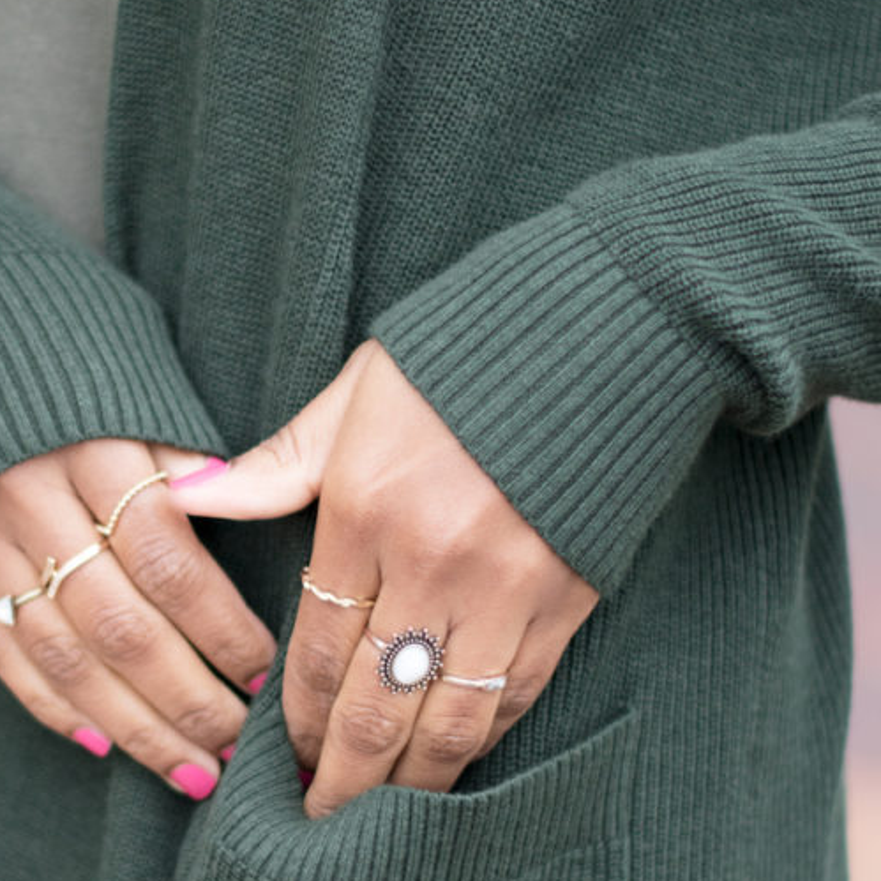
A gripper closing on the ribbed cuff at <560, 384> needs an opening of about 4 inches.
The ribbed cuff at <560, 384> sits 35 inches from the camera.
